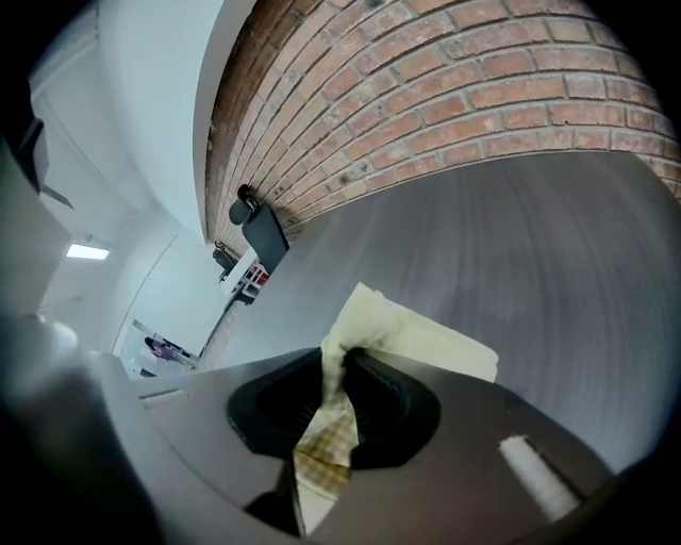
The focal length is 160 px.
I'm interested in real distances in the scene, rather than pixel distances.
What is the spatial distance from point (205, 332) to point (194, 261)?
5.511 feet

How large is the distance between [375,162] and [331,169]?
16.4 cm

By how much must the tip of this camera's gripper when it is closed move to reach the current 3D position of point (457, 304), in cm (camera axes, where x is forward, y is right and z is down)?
(6.1, 15.1, -0.8)

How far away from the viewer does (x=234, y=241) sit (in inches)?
77.22

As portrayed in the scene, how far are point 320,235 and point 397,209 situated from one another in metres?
0.286

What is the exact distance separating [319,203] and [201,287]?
3.800 m

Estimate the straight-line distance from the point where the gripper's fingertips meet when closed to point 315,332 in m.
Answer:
0.196

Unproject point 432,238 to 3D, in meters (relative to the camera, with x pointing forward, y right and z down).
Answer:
(0.252, 0.162, -0.050)

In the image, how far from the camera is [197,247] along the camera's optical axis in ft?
9.361

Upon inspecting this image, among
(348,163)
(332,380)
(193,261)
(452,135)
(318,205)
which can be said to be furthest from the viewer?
(193,261)

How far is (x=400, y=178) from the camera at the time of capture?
0.433 m

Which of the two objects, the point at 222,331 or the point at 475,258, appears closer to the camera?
the point at 475,258

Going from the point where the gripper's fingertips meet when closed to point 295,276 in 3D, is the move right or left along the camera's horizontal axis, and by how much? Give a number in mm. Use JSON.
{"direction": "left", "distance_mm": 128}

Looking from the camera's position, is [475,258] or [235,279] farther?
[235,279]

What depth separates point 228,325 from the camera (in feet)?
9.538

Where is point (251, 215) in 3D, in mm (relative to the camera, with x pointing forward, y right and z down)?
(861, -515, -309)

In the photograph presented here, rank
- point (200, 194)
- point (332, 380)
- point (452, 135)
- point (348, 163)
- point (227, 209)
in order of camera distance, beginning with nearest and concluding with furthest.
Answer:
1. point (332, 380)
2. point (452, 135)
3. point (348, 163)
4. point (200, 194)
5. point (227, 209)

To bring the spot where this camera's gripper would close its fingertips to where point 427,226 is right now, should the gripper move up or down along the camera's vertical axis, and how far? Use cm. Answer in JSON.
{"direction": "up", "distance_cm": 13.2}

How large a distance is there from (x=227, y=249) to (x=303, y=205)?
2.758 meters

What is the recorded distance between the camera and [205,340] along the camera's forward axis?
300.1 cm

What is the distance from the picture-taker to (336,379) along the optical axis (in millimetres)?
96

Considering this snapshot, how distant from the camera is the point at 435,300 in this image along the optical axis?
190 millimetres

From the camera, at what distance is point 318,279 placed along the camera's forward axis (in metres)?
0.395

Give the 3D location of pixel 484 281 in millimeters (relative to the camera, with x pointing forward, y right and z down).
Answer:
(159, 181, 17)

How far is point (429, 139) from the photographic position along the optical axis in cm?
30.5

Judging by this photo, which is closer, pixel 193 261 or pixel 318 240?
pixel 318 240

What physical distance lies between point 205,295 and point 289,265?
3.771 metres
